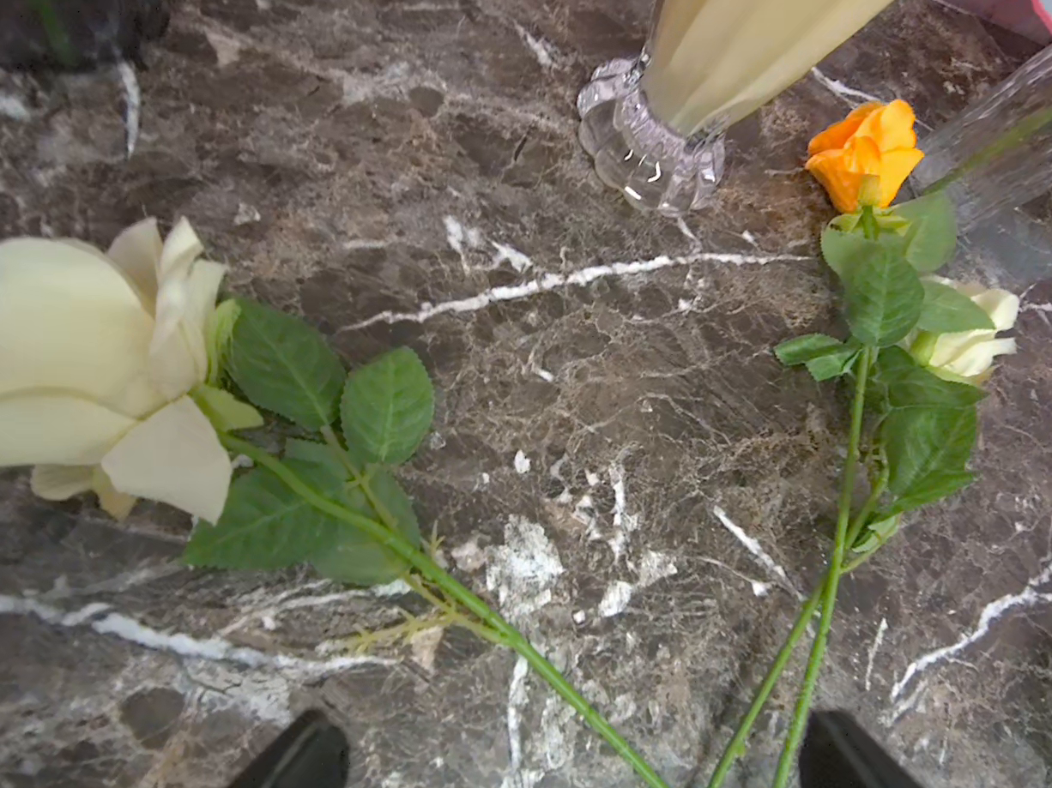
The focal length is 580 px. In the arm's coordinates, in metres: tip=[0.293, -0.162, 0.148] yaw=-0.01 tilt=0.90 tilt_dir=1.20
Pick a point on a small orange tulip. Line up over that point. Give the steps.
Small orange tulip: pixel (869, 145)
Going straight down, the gripper lands at: (421, 687)
Gap right in the picture ≈ 0.228 m
Gap up in the picture ≈ 0.274 m
Picture right, in the arm's axes = (cos(yaw), sin(yaw)) = (cos(-0.01), sin(-0.01)) = (1.000, -0.010)
Picture up, in the arm's axes = (-sin(yaw), cos(yaw)) = (0.010, 1.000)
Move = gap right × picture right + gap up × picture up = 0.228 × (1.000, -0.010) + 0.274 × (0.010, 1.000) = (0.231, 0.272) m
Target = tip + move = (0.293, -0.162) + (0.231, 0.272) = (0.524, 0.110) m
Distance to move = √(0.231² + 0.272²) = 0.357 m
Lined up already (within 0.02 m)? 0.357 ≥ 0.02, so no
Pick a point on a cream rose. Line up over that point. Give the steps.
Cream rose: pixel (57, 356)
Going straight down, the gripper lands at: (421, 687)
Gap right in the picture ≈ -0.113 m
Gap up in the picture ≈ 0.082 m
Picture right, in the arm's axes = (cos(yaw), sin(yaw)) = (cos(-0.01), sin(-0.01)) = (1.000, -0.010)
Picture up, in the arm's axes = (-sin(yaw), cos(yaw)) = (0.010, 1.000)
Move = gap right × picture right + gap up × picture up = -0.113 × (1.000, -0.010) + 0.082 × (0.010, 1.000) = (-0.112, 0.083) m
Target = tip + move = (0.293, -0.162) + (-0.112, 0.083) = (0.181, -0.079) m
Distance to move = √((-0.112)² + 0.083²) = 0.139 m
Lined up already (within 0.02 m)? 0.139 ≥ 0.02, so no
